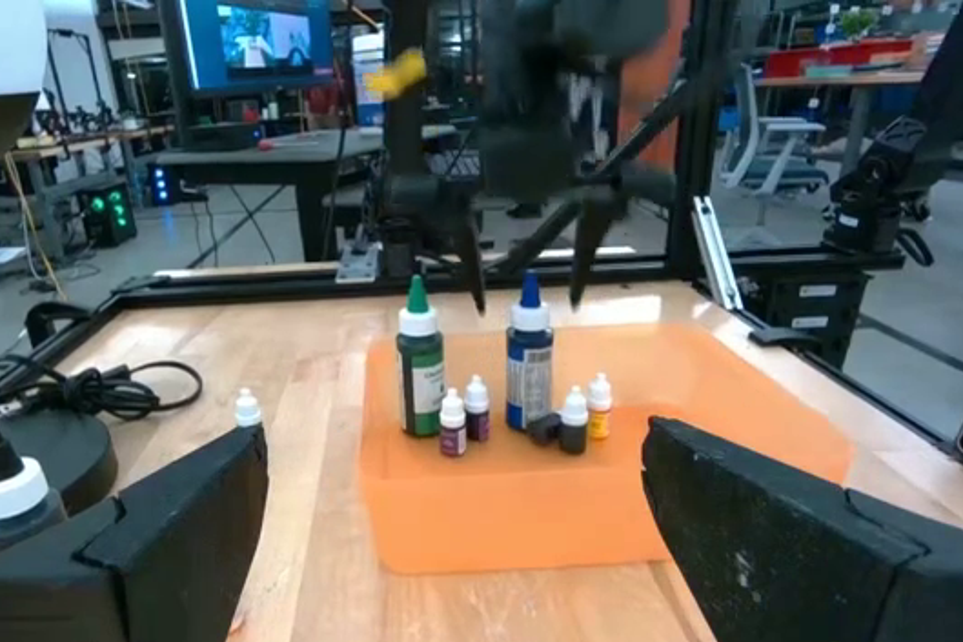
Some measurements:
Discarding the one that sits lower in the picture, which of the blue-topped bottle at (530,335) or the small dark food coloring bottle at (17,501) is kept?
(a) the small dark food coloring bottle
(b) the blue-topped bottle
Answer: (b)
If the photo were cut vertically halfway between the blue-topped bottle at (530,335) and the small dark food coloring bottle at (17,501), would the small dark food coloring bottle at (17,501) be on the right or left piece?
(a) right
(b) left
Answer: (b)
Cropping slivers off the image's upper edge, which object is lost sooner, the small dark food coloring bottle at (17,501) or the blue-topped bottle at (530,335)?
(a) the small dark food coloring bottle
(b) the blue-topped bottle
Answer: (b)
With a depth crop keeping only points closer than some threshold, which of the blue-topped bottle at (530,335) or the small dark food coloring bottle at (17,501) could be kept while the other is removed?
(a) the small dark food coloring bottle
(b) the blue-topped bottle
Answer: (a)
Which sideways direction, left or right, would bring the gripper nearer to the blue-topped bottle at (530,335) as the camera sees it?
(a) right
(b) left
Answer: (a)
